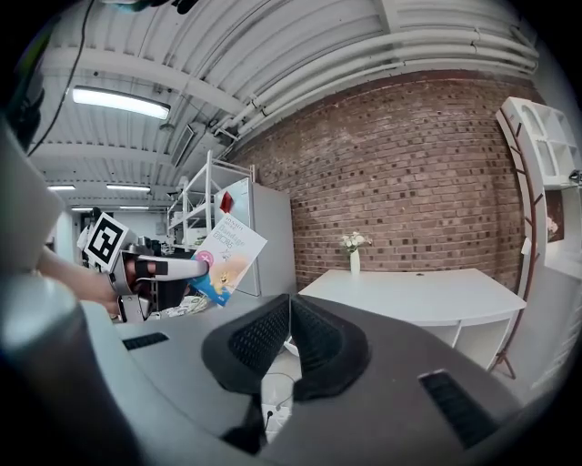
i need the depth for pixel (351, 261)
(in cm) 102.1cm
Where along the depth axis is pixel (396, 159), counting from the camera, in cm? 86.6cm
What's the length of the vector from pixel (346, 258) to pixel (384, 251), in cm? 31.3cm
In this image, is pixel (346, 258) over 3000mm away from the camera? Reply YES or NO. NO
